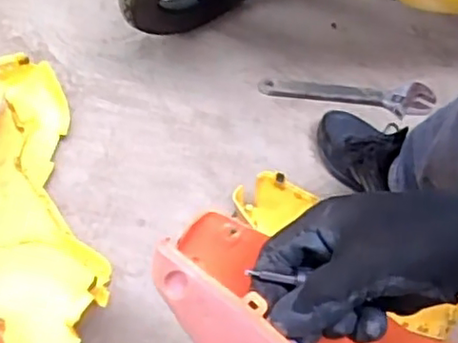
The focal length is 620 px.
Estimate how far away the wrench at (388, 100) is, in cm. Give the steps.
Edges: (262, 93), (435, 94)
True size parallel to the image plane ≈ 29.5 cm
Size in the image = √((435 − 262)² + (94 − 93)²) = 173 px
Depth = focal length × true size / size in the image = 620 × 29.5 / 173 = 105.7 cm
